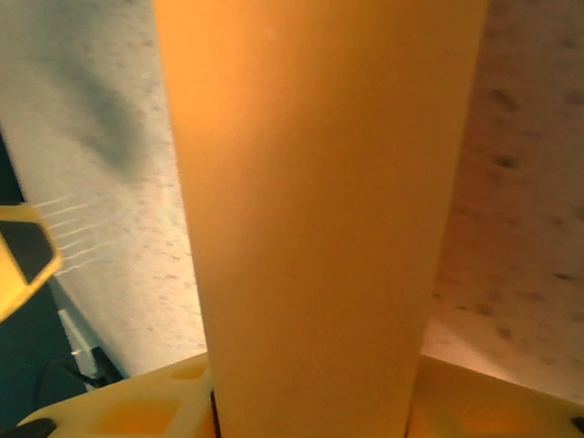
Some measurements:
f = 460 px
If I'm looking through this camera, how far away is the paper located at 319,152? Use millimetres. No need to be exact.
49 millimeters.

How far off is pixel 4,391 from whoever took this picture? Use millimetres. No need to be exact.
681 millimeters.

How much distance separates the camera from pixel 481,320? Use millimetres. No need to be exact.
93 millimeters.

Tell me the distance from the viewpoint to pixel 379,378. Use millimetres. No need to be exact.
64 millimeters.

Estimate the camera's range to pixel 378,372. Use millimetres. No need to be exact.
63 millimeters.

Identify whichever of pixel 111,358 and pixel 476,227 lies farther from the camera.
Pixel 111,358.

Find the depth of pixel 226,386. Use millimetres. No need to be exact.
68 millimeters.

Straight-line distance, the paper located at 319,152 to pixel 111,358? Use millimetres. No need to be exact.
508 millimeters.

